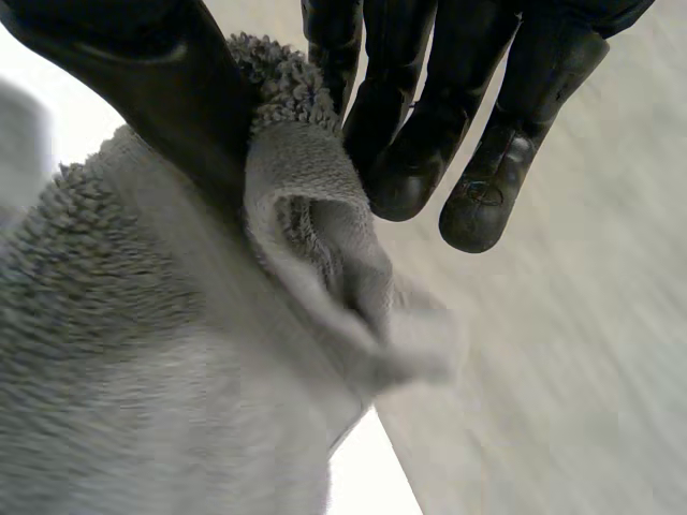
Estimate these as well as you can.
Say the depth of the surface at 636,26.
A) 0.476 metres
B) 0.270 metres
A) 0.476 metres
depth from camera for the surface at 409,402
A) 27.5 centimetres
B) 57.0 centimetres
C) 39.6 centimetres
B) 57.0 centimetres
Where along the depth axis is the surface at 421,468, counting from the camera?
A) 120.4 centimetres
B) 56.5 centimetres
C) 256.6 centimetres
B) 56.5 centimetres
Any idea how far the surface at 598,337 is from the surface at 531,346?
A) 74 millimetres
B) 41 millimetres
A) 74 millimetres
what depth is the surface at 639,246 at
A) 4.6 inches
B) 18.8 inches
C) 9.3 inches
B) 18.8 inches
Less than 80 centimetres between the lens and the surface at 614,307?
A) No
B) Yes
B) Yes
